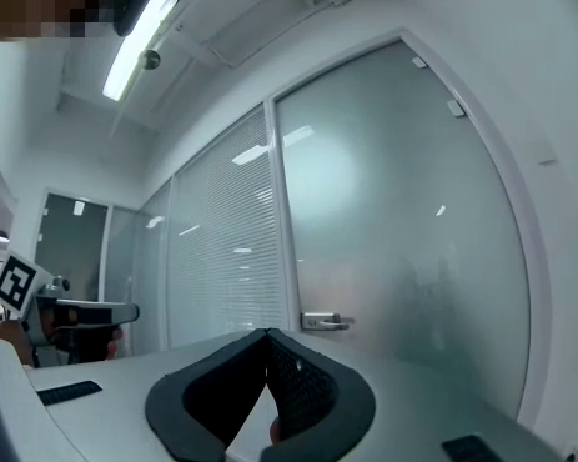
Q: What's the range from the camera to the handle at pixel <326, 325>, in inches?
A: 26.6 in
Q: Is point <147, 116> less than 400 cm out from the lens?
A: Yes
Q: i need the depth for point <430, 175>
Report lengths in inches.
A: 23.2 in
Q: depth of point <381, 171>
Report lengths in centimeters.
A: 68.7 cm
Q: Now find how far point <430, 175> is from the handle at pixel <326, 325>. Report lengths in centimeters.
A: 66.0 cm
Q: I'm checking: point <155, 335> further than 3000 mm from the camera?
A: No
